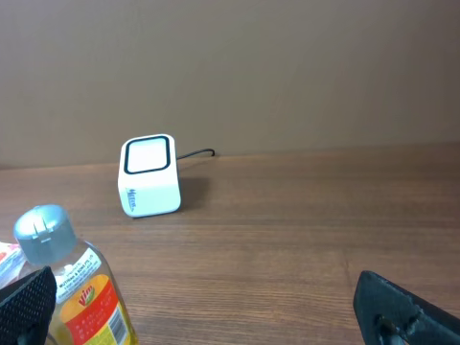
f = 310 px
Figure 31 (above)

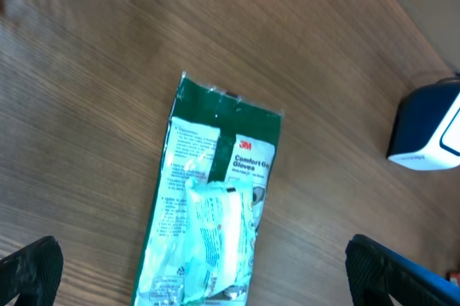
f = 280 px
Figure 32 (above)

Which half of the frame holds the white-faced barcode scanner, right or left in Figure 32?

Right

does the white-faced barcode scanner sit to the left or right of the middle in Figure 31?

Left

